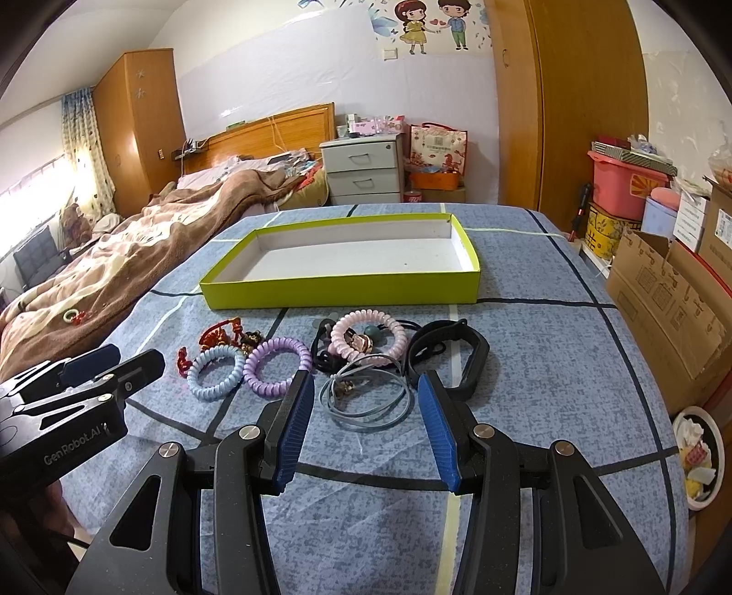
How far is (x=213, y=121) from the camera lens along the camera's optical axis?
5.573 feet

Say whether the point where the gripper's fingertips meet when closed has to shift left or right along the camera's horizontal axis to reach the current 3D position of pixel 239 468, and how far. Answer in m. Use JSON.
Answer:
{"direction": "left", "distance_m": 0.034}

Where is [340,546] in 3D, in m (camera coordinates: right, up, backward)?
(-0.011, -0.116, -0.100)

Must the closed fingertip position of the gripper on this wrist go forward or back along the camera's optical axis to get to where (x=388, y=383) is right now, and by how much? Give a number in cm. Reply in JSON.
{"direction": "forward", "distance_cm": 5.5}

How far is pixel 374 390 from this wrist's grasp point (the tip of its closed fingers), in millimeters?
56

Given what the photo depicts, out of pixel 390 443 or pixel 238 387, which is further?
pixel 238 387

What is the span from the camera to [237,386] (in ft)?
0.622

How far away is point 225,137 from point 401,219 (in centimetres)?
214.0

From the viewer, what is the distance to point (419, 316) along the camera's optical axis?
235mm

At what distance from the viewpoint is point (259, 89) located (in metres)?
1.502

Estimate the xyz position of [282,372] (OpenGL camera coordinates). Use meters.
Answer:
(-0.061, -0.048, -0.201)

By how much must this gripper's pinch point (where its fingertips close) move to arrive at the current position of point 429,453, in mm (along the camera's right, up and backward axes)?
(35, -44, -10)

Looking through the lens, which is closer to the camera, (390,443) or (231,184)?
(390,443)

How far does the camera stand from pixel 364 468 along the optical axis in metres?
0.136

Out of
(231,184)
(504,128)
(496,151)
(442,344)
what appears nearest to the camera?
(442,344)

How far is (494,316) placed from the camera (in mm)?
221

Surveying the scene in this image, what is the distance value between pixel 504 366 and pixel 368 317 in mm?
108

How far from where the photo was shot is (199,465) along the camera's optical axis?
63mm

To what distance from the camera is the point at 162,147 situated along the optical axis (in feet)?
5.321

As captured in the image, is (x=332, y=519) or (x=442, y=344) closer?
(x=332, y=519)

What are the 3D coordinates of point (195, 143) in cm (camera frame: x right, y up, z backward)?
(-139.3, 135.3, -173.3)

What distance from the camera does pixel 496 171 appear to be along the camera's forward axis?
153.6 cm

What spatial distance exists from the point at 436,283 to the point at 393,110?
175.2 centimetres

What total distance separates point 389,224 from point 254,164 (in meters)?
1.628

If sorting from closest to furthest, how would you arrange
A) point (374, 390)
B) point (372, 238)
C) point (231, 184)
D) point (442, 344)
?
point (374, 390)
point (442, 344)
point (372, 238)
point (231, 184)

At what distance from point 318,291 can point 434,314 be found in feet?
0.336

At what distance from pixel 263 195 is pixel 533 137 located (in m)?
1.097
